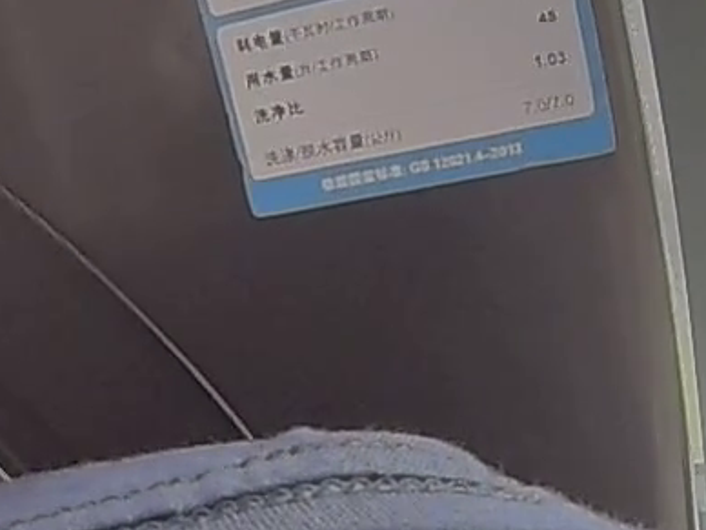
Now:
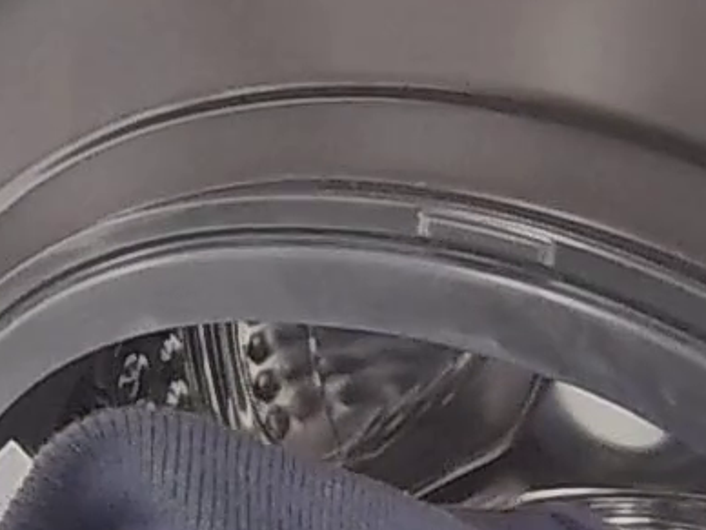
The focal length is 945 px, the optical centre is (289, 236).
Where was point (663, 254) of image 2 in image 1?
out of view
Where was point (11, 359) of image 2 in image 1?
out of view
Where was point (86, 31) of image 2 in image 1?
out of view
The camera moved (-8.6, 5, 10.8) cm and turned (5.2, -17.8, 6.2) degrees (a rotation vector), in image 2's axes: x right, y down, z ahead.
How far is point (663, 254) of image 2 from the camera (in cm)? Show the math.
Match in image 1: out of view, so can't triangulate
Depth by eye ≈ 13.1 cm
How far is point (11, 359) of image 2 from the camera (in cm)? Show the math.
Match in image 1: out of view, so can't triangulate
Depth by eye ≈ 20.1 cm
